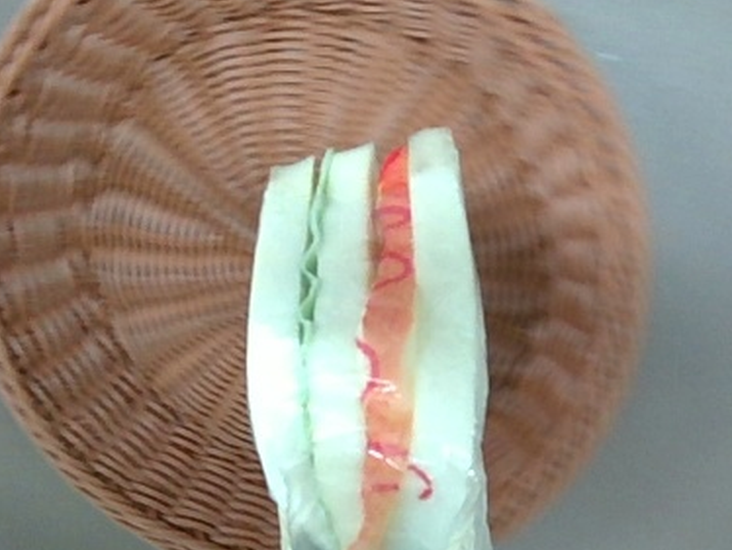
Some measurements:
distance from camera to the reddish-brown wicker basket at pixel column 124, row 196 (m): 0.369
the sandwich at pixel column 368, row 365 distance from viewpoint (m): 0.145
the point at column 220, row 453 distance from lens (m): 0.386
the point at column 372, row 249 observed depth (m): 0.162
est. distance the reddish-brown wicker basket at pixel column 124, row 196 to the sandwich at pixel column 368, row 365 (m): 0.256
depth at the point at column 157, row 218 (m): 0.368
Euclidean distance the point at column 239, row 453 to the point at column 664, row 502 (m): 0.216
